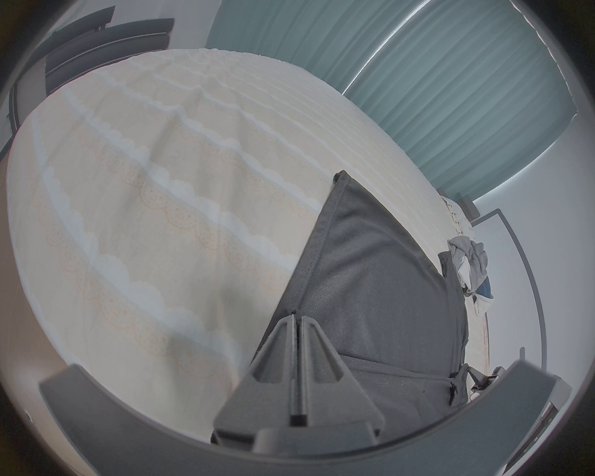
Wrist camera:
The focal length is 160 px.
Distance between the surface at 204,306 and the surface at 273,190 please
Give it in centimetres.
approximately 11.7 cm

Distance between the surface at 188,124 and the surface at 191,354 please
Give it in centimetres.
approximately 21.2 cm

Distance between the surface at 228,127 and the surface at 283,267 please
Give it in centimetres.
approximately 17.3 cm

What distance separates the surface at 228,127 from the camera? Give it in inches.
approximately 6.3 in

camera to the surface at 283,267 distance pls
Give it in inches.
approximately 5.0 in

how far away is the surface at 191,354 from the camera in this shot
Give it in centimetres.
approximately 7.2 cm

